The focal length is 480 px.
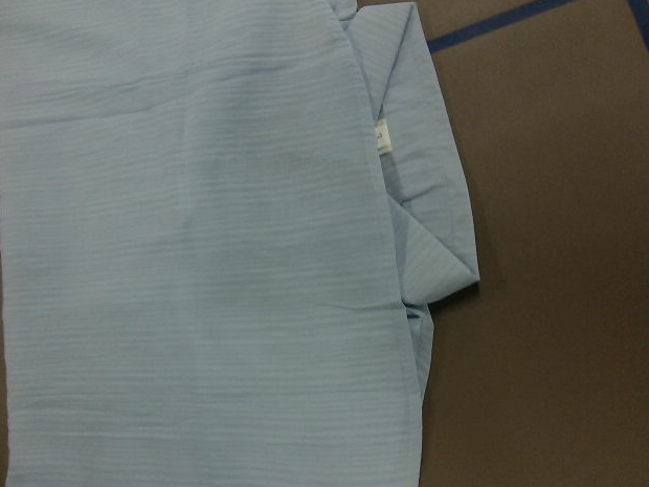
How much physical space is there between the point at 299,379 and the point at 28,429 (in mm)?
237

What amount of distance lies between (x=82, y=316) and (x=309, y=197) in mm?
213

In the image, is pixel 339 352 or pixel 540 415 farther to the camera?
pixel 339 352

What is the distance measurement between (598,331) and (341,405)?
0.164 meters

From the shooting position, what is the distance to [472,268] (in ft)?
1.007

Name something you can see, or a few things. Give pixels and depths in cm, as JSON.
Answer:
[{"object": "small white label", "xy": [381, 140], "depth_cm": 33.6}]

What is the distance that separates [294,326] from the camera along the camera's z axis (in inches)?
13.34

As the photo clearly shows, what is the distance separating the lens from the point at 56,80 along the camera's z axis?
1.434 feet

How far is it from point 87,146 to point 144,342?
0.587 feet

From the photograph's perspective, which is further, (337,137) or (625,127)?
(337,137)

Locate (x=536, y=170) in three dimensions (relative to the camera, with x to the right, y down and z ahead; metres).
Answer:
(0.134, -0.046, 0.305)

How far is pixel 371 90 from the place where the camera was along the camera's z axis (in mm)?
343

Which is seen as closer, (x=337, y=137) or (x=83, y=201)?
(x=337, y=137)

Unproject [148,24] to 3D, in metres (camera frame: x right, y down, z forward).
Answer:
(-0.152, -0.188, 0.413)

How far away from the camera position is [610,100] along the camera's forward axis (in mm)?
297

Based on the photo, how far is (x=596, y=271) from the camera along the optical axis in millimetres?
288

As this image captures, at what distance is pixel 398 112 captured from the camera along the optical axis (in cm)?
33.6

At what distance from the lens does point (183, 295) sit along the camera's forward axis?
1.205 ft
